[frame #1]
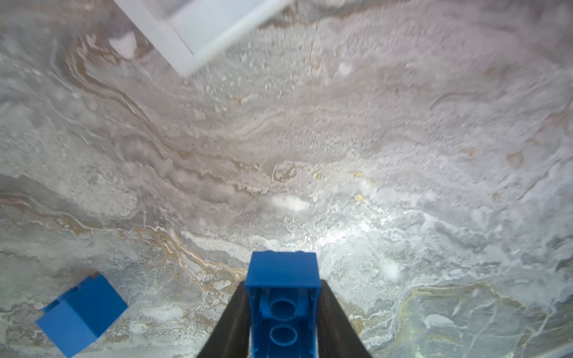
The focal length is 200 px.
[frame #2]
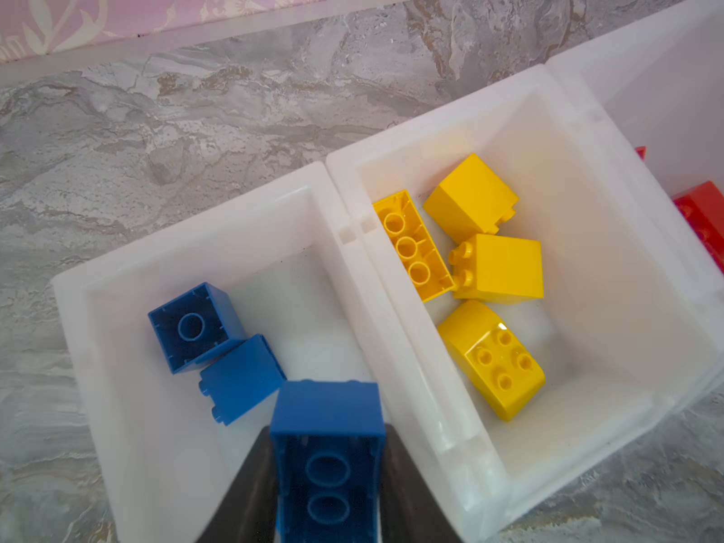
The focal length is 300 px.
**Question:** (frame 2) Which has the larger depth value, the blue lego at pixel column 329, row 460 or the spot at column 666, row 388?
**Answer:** spot at column 666, row 388

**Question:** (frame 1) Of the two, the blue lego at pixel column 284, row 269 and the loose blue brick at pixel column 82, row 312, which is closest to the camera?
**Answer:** blue lego

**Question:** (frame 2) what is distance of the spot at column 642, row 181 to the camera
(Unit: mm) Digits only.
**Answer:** 150

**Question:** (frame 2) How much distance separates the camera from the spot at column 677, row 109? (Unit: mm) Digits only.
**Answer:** 216

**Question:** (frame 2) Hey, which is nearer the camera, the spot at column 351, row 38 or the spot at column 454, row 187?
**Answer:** spot at column 454, row 187

